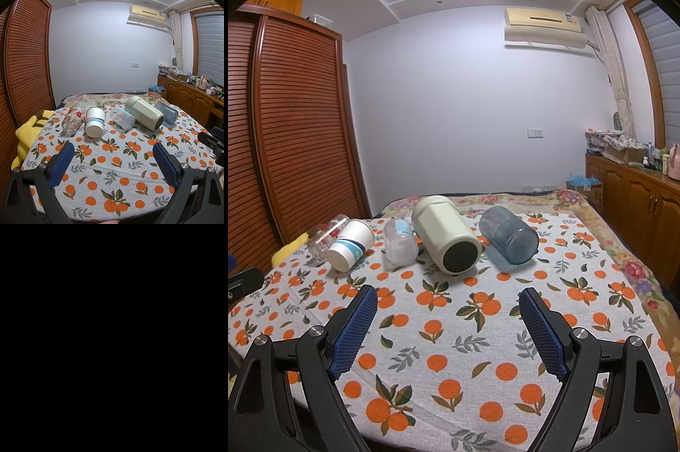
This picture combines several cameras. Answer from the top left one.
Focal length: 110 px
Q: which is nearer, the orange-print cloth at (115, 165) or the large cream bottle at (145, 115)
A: orange-print cloth
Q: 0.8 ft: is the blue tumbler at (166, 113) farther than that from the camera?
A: yes
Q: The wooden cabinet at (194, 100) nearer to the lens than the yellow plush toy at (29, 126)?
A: no
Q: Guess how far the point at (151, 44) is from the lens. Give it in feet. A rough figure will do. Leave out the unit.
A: 6
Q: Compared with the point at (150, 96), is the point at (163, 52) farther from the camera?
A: yes
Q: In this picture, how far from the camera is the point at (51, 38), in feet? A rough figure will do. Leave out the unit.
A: 5
